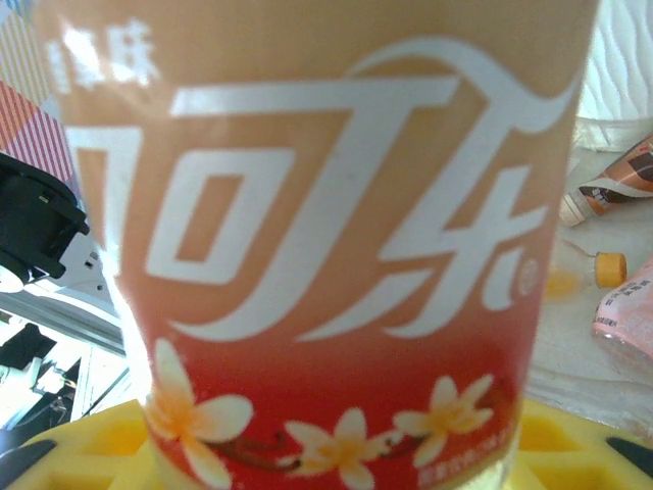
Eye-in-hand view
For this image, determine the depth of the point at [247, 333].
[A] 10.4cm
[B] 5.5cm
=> [B]
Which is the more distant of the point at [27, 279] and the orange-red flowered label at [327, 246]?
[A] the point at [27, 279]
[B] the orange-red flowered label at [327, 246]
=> [A]
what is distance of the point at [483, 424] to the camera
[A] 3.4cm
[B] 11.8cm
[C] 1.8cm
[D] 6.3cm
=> [D]
